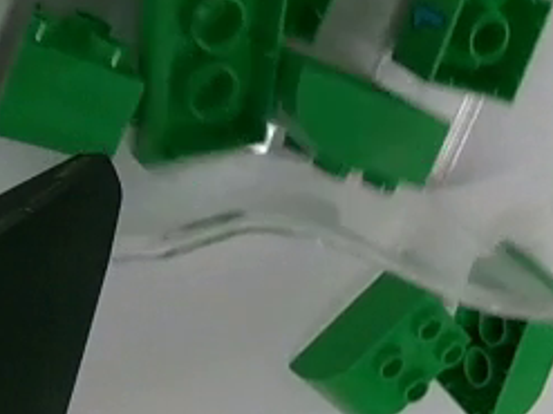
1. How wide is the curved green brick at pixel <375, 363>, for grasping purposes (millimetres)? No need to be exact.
45mm.
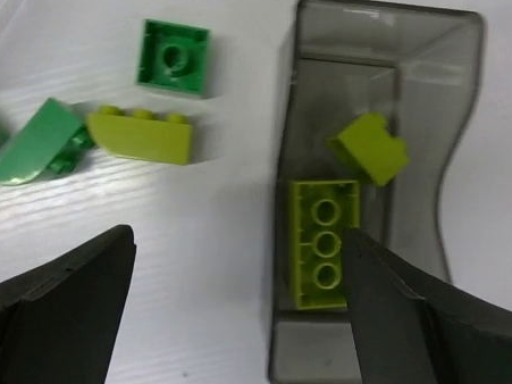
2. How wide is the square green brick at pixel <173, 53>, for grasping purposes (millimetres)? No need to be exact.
32mm.
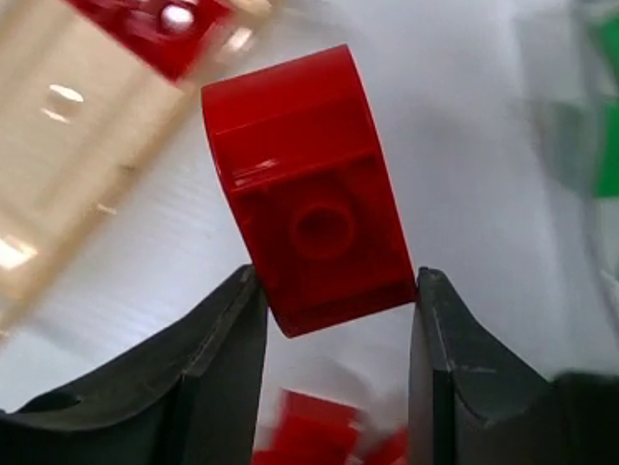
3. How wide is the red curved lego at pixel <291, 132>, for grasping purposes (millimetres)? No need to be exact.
31mm.
